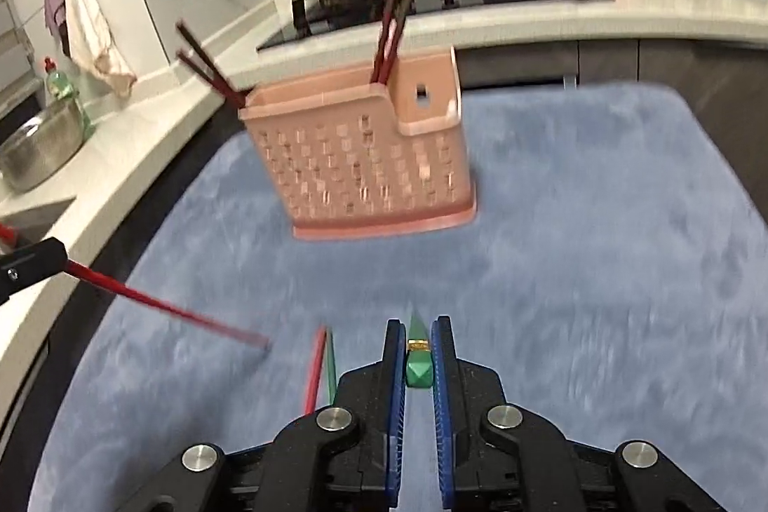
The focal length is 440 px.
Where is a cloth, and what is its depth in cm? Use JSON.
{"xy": [625, 292], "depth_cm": 30.7}
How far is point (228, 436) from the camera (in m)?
0.280
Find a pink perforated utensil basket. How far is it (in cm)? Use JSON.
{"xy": [360, 158], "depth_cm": 35.9}
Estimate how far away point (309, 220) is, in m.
0.420
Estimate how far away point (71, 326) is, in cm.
41.1
